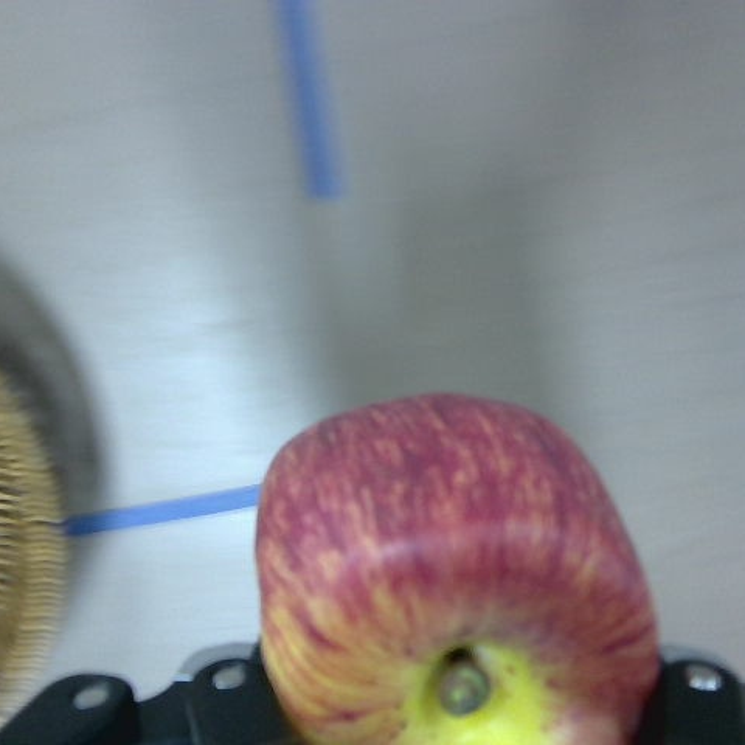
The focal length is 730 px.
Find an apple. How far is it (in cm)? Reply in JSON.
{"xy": [453, 590], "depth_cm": 9.5}
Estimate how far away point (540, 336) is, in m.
0.303
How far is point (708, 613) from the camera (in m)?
0.339
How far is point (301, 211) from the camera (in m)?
0.289
